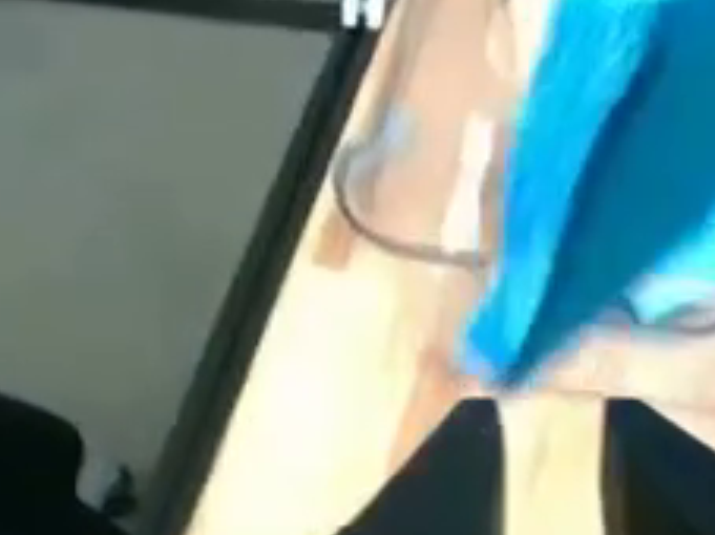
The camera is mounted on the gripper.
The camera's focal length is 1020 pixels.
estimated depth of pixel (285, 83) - 63.0 inches
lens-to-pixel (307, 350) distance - 15.6 inches
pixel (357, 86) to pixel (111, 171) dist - 46.2 inches
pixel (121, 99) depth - 65.2 inches
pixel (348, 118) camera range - 17.8 inches
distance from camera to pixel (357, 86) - 18.2 inches
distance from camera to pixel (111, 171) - 62.1 inches
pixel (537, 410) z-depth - 14.3 inches
